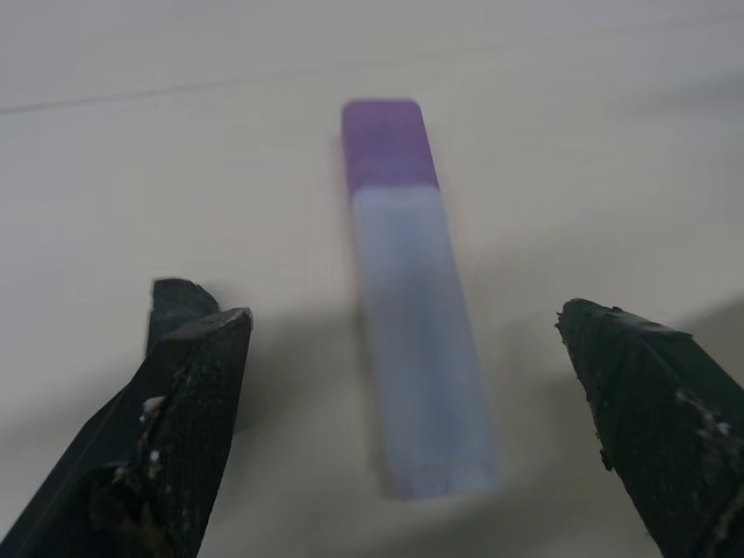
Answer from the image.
More than 5 centimeters wide: is that true of the lavender marker @ (413, 314)? Write 1 for yes and 0 for no.
0

